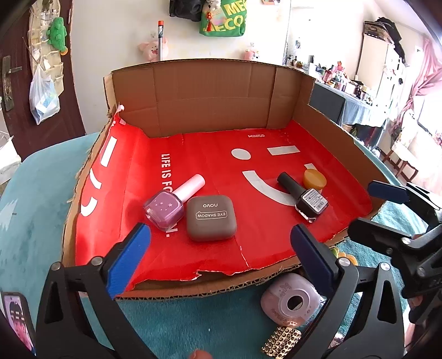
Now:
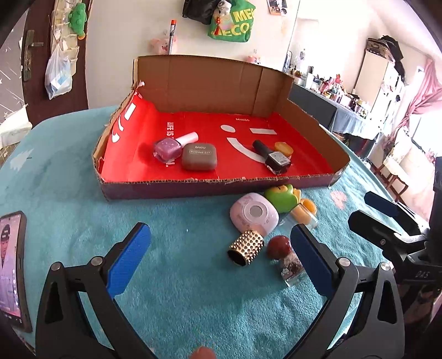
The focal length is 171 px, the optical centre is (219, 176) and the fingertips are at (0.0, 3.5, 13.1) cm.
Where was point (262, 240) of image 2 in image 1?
[301, 334]
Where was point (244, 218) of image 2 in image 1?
[281, 314]
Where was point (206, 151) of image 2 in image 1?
[219, 211]
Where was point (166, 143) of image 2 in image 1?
[162, 203]
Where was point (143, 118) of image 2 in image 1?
[129, 155]
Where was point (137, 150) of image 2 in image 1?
[124, 215]
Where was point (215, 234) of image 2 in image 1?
[246, 329]
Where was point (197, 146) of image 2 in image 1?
[206, 204]
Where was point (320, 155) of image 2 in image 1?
[355, 180]
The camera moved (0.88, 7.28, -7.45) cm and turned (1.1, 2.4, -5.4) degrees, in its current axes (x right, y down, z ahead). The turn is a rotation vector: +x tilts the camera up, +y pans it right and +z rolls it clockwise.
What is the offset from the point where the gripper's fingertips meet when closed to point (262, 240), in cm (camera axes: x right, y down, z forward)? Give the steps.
Same point in image 1: (301, 334)
Lens distortion: too large to triangulate
Depth ≈ 15.4 cm
Right of the camera ≈ 4.1 cm
Down from the camera ≈ 6.3 cm
From the fingertips = (right, down, depth) − fingertips = (4.1, 6.3, 15.4) − (0.0, 3.5, 13.1) = (4.1, 2.8, 2.3) cm
Would the fingertips close on that exact spot? no
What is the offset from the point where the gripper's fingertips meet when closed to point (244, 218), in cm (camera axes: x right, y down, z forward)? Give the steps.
Same point in image 1: (281, 314)
Lens distortion: too large to triangulate
Depth ≈ 17.1 cm
Right of the camera ≈ 2.6 cm
Down from the camera ≈ 4.4 cm
From the fingertips = (right, down, depth) − fingertips = (2.6, 4.4, 17.1) − (0.0, 3.5, 13.1) = (2.6, 0.9, 4.0) cm
Would the fingertips close on that exact spot? no
